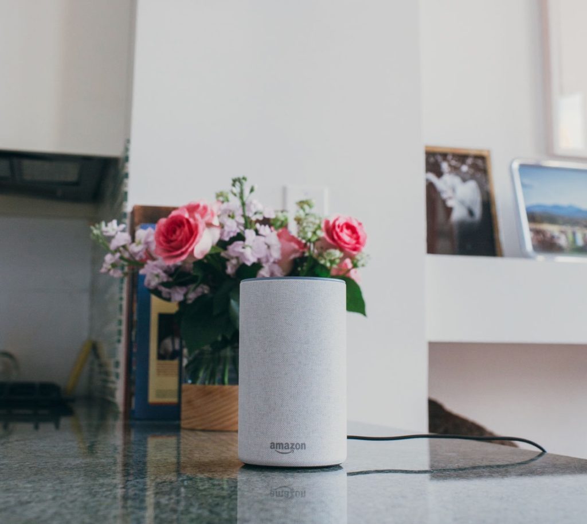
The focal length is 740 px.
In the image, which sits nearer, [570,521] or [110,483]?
[570,521]

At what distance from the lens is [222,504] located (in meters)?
0.51

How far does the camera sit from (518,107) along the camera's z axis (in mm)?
2102

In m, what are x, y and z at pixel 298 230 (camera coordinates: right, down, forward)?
(0.01, -0.05, 1.07)

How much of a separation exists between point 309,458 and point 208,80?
1029 millimetres

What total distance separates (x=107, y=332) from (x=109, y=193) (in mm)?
344

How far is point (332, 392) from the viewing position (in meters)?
0.66

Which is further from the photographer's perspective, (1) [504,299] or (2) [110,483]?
(1) [504,299]

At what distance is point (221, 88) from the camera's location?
4.94 ft

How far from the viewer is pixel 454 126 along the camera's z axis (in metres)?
2.06

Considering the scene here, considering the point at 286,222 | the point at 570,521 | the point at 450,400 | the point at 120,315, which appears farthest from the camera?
the point at 450,400

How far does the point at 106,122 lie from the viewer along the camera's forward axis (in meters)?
1.59

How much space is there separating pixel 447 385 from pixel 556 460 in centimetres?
126

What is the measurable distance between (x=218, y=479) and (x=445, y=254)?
139cm

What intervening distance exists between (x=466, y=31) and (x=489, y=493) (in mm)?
1782

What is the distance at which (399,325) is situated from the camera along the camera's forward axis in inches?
61.1

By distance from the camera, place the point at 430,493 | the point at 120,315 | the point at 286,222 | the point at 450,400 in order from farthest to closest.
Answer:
the point at 450,400
the point at 120,315
the point at 286,222
the point at 430,493

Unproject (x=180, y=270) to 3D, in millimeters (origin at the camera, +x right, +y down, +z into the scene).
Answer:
(-173, 12, 1129)

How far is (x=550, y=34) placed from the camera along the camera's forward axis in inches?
83.6

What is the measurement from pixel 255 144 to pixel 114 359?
1.78 feet

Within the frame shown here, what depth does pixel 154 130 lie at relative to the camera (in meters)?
1.47

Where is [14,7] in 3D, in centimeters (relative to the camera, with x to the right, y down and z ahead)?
(-59, -54, 156)

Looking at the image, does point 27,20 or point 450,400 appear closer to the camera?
point 27,20
